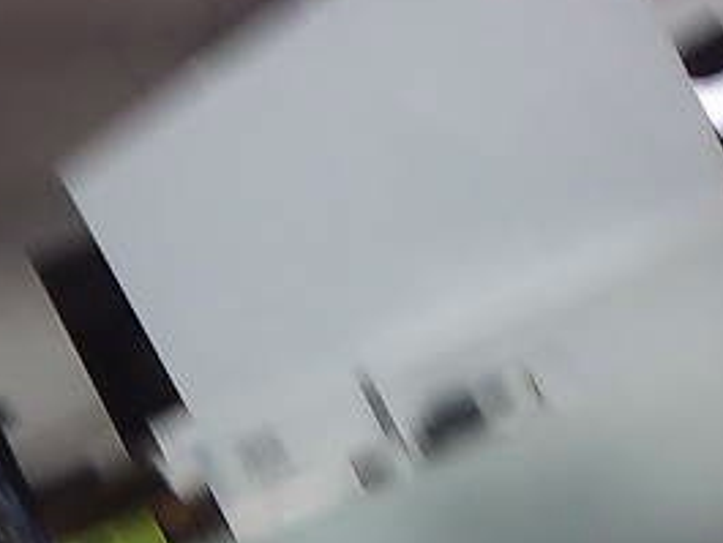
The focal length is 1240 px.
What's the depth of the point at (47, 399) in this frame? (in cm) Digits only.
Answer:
552.6
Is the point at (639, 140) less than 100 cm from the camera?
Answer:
yes
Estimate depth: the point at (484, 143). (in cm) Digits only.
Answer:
84.9
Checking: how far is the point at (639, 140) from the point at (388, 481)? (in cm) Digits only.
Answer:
26.7
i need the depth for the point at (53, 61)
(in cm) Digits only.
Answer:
616.6
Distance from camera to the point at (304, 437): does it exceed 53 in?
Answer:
no
